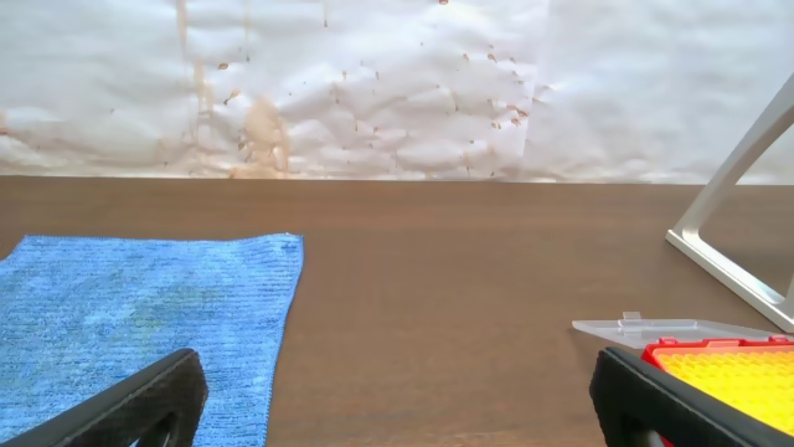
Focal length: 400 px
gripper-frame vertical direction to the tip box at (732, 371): down
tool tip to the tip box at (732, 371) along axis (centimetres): 12.8
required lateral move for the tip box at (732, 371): right
